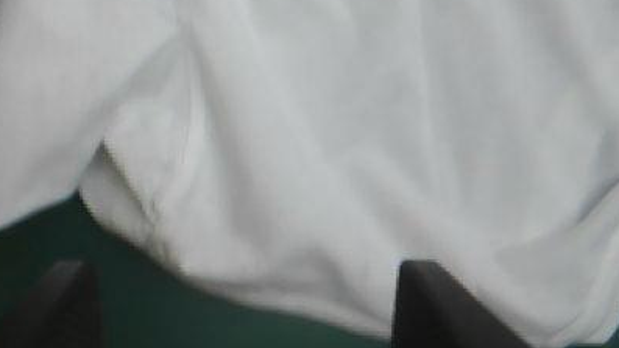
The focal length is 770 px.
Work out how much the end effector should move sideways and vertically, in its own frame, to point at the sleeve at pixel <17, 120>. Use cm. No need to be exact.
left by 8 centimetres and down by 2 centimetres
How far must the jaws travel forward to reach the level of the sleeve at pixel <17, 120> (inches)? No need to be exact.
5 inches
